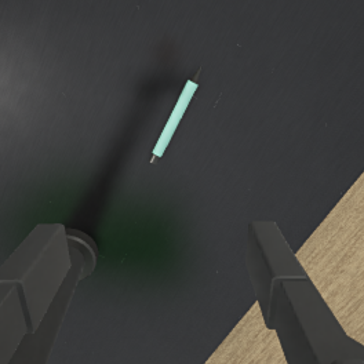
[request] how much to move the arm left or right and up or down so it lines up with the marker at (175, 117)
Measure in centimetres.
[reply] 0.3 centimetres to the right; 0.3 centimetres up.
